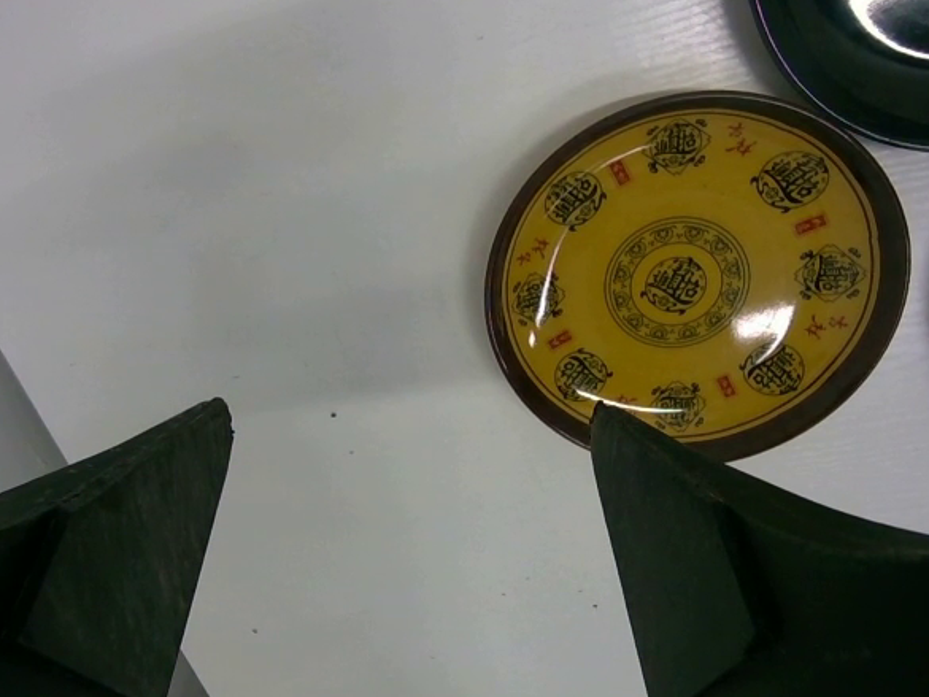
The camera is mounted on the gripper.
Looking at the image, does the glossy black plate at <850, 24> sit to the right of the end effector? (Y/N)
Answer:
Y
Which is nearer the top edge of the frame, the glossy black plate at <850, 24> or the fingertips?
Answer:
the glossy black plate at <850, 24>
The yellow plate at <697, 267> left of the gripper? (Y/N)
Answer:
N
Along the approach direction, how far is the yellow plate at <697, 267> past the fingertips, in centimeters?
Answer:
9.5
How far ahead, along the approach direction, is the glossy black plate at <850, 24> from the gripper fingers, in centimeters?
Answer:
12.1
